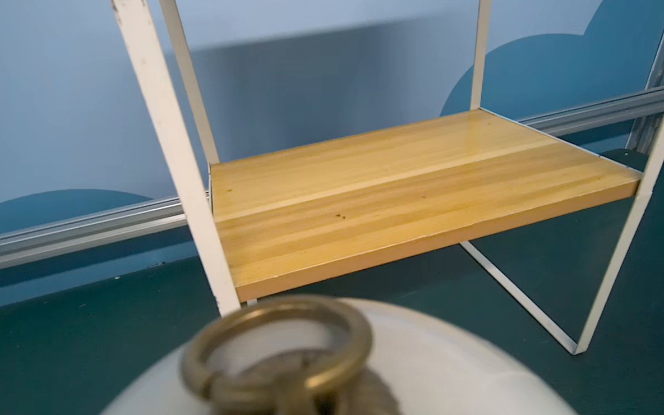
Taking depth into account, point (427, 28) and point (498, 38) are 119mm apart.
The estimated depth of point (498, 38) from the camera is 579mm.
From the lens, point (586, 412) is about 281mm away.
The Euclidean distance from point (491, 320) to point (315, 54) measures 366mm.
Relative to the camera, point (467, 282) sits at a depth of 417mm.
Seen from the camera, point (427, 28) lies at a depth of 540mm.
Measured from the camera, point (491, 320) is 368mm away.
